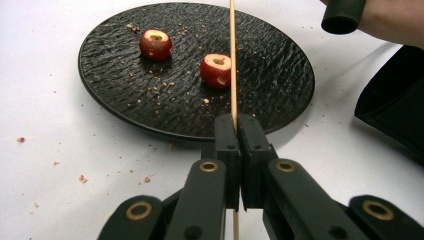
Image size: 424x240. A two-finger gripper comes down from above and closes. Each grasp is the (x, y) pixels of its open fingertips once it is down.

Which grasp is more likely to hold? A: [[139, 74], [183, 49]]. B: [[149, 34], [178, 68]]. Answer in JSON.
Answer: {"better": "B", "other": "slips"}

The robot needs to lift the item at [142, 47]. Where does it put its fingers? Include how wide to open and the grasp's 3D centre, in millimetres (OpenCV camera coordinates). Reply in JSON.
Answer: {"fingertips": [[127, 51], [183, 51]], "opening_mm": 52, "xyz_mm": [-53, -65, 206]}

